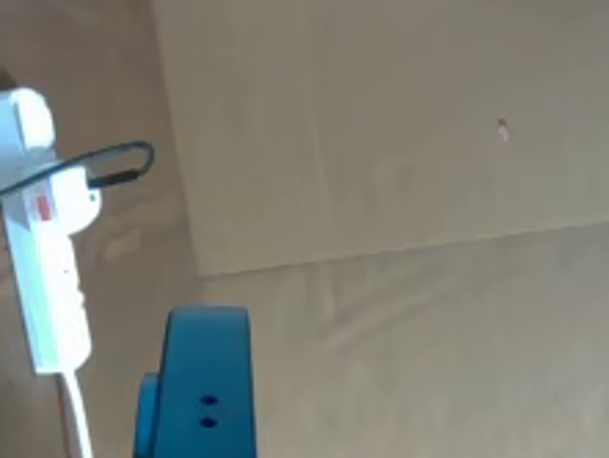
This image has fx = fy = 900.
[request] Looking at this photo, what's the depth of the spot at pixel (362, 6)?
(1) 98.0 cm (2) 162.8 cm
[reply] (1)
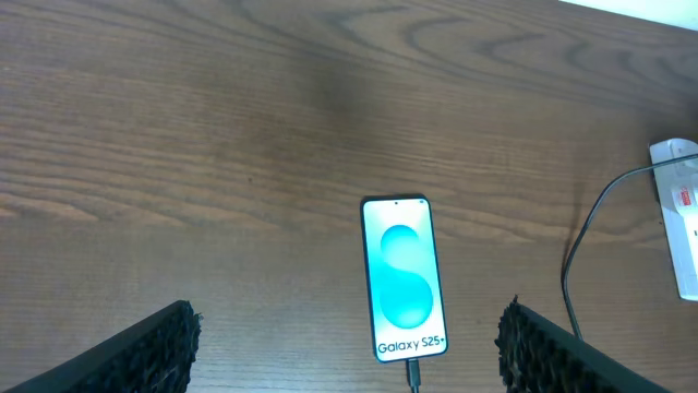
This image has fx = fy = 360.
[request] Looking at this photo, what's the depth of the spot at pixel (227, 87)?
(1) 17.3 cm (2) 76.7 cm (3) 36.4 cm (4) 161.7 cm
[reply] (3)
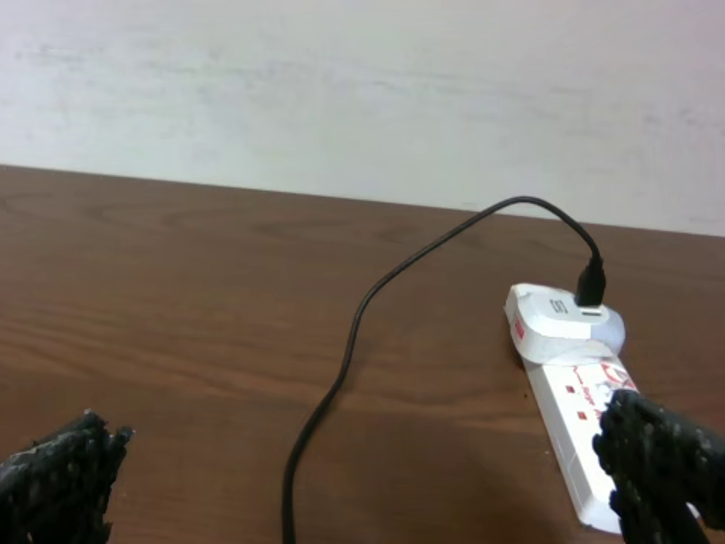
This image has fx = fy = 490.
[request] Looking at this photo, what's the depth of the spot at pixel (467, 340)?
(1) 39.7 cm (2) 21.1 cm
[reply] (1)
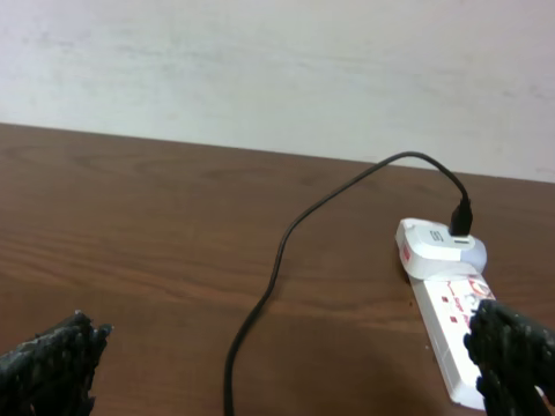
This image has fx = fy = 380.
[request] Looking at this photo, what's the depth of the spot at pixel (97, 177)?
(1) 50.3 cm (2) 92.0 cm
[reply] (1)
